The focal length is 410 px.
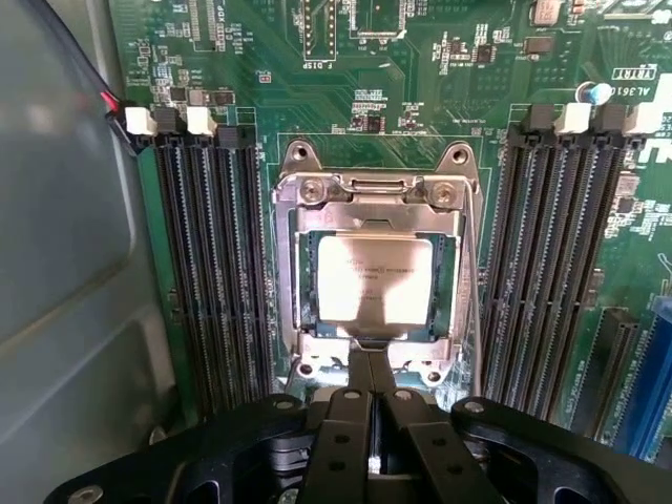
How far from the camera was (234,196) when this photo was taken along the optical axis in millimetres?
157

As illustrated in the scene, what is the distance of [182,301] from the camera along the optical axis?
176 millimetres

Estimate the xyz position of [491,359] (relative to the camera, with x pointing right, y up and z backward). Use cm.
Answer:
(6.5, -4.3, -17.2)

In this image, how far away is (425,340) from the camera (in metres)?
0.17

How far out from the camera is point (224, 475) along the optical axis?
0.09 m

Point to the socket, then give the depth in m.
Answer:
(373, 188), 0.147 m

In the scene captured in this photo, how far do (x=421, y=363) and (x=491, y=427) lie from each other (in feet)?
0.27

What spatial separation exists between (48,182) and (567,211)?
16.8cm

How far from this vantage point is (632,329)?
155 mm

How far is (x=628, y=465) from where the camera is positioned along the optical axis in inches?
3.05

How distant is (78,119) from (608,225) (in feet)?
0.61

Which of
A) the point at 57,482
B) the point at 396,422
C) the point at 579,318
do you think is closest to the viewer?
the point at 396,422

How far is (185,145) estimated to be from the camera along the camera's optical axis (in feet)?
0.47

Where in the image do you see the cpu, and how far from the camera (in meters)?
(375,282), 0.159 meters

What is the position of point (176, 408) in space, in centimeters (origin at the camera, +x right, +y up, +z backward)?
(-7.8, -7.5, -20.2)

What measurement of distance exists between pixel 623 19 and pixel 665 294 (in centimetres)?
10.2

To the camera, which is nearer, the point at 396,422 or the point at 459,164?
the point at 396,422

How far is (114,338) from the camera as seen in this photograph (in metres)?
0.15

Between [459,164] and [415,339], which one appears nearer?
[459,164]
